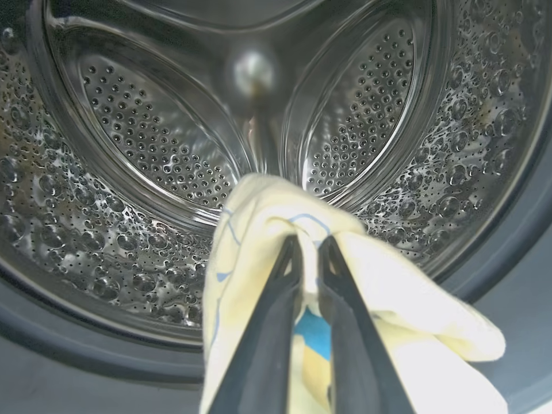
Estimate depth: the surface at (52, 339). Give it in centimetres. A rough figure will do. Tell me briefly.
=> Depth: 16cm.
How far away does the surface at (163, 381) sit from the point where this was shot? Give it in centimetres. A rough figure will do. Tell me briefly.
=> Approximately 17cm.
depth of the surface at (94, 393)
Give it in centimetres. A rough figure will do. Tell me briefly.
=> The surface at (94, 393) sits about 15cm away.
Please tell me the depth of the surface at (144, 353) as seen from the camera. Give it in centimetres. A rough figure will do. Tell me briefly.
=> Somewhere near 18cm.
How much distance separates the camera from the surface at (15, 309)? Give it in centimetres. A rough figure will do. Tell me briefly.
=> 15cm from the camera.
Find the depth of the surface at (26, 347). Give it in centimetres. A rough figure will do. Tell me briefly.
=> 15cm, roughly.
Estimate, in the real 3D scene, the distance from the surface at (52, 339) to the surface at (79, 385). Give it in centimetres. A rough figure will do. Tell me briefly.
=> It's about 3cm.
